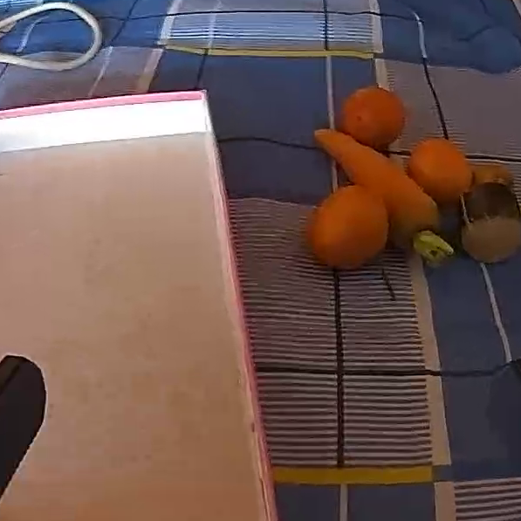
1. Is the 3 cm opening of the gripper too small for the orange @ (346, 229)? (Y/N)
Y
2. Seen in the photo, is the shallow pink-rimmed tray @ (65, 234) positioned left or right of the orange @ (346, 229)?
left
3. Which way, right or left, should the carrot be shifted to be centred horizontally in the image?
left
